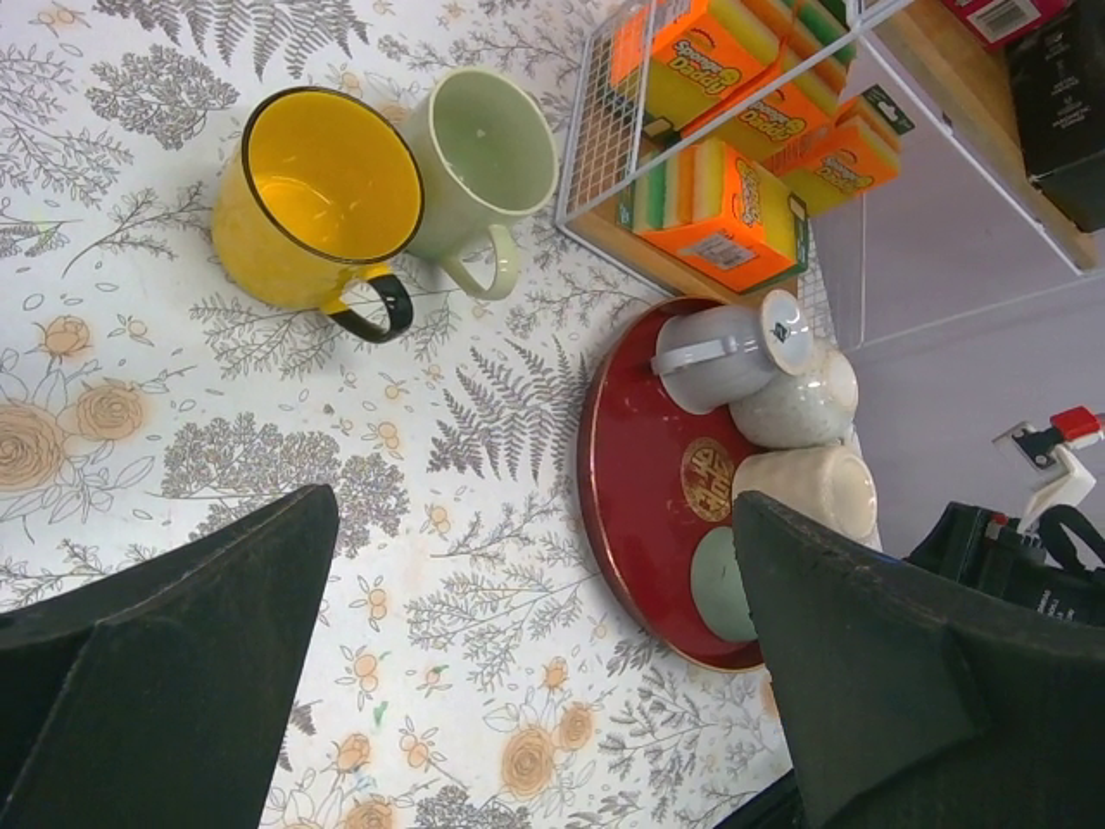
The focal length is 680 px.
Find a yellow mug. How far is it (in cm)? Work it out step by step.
Location: (320, 202)
Opposite edges: (295, 307), (371, 109)
Size in pixels = sqrt((371 - 295)^2 + (307 - 109)^2) = 212 px
Physical size: about 11.0 cm
Depth = focal length * physical size / size in pixels = 680 * 11.0 / 212 = 35.3 cm
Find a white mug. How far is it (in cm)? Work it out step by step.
Location: (822, 482)
Opposite edges: (746, 458), (875, 502)
Size in pixels = sqrt((875 - 746)^2 + (502 - 458)^2) = 136 px
Physical size: about 10.7 cm
Depth = focal length * physical size / size in pixels = 680 * 10.7 / 136 = 53.5 cm
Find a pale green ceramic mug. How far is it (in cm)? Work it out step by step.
Location: (477, 137)
Opposite edges: (435, 262), (509, 79)
Size in pixels = sqrt((509 - 435)^2 + (262 - 79)^2) = 197 px
Physical size: about 11.4 cm
Depth = focal length * physical size / size in pixels = 680 * 11.4 / 197 = 39.4 cm
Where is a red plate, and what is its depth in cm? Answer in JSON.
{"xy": [658, 465], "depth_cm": 53.2}
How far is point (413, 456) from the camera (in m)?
0.410
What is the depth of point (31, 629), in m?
0.071
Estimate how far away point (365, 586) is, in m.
0.378
